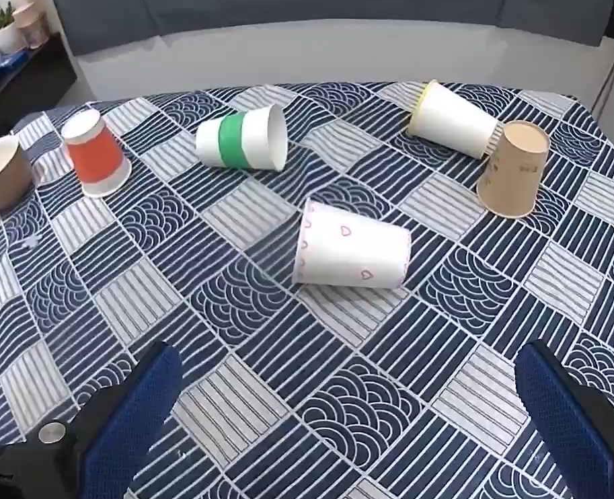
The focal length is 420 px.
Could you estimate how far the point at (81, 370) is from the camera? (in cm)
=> ~34.0 centimetres.
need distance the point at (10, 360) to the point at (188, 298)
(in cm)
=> ~22.1 centimetres.
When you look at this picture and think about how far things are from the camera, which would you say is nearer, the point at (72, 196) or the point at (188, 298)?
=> The point at (188, 298).
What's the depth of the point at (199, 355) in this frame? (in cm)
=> ~34.5 centimetres.
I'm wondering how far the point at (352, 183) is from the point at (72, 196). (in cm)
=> ~36.3 centimetres.
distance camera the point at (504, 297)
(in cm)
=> ~35.2 centimetres.
